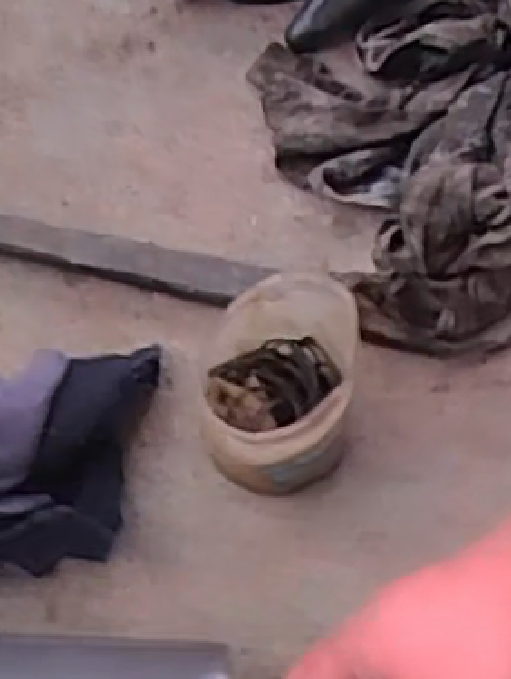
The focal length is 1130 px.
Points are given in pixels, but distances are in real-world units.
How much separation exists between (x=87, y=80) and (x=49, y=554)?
0.308 metres

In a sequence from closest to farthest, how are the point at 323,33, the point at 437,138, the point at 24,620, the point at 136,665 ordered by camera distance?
the point at 136,665 → the point at 24,620 → the point at 437,138 → the point at 323,33

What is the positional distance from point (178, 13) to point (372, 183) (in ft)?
0.609

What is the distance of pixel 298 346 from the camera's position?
0.571 metres

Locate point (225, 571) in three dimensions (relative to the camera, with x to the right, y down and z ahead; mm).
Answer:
(-15, 114, 571)

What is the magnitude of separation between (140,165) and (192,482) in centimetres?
19.8

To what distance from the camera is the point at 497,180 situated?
0.596 metres

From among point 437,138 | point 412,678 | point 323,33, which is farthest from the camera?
point 323,33

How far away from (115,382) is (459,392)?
0.183 meters

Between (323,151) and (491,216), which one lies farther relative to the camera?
(323,151)

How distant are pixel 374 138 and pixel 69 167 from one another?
0.602ft

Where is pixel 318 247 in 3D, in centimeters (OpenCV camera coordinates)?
(3.6, -5.4, 64.9)

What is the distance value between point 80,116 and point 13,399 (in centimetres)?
22.0

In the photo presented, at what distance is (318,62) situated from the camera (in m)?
0.699

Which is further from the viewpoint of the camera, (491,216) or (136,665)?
(491,216)

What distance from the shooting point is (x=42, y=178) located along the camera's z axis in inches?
26.19

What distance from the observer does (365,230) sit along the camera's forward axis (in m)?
0.648

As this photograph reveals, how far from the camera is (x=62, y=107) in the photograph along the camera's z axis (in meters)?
0.695

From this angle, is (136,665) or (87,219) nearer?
(136,665)

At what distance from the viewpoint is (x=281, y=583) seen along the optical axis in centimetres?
56.8

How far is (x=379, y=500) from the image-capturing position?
582 mm

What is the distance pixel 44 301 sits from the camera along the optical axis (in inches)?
24.93

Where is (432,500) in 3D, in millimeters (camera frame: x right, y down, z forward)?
(89, 80, 582)
